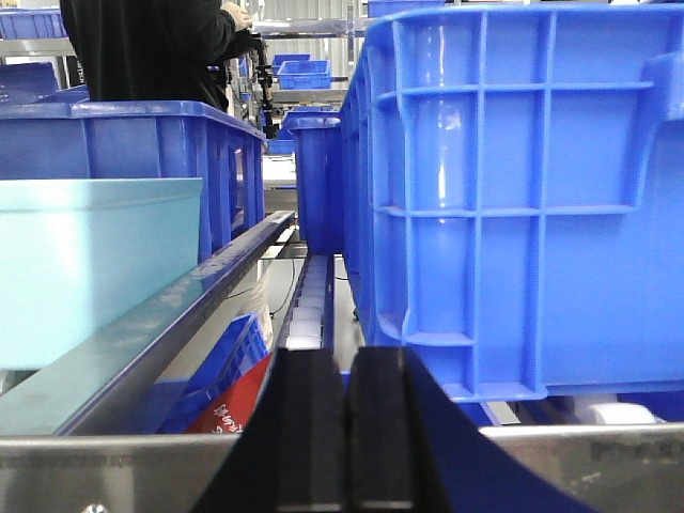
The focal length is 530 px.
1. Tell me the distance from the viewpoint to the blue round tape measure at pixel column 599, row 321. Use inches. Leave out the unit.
Not in view.
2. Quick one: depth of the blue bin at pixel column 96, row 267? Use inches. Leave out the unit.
11.9
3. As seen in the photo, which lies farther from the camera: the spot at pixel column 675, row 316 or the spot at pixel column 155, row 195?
spot at pixel column 155, row 195
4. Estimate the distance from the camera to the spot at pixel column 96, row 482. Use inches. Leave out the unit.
7.3
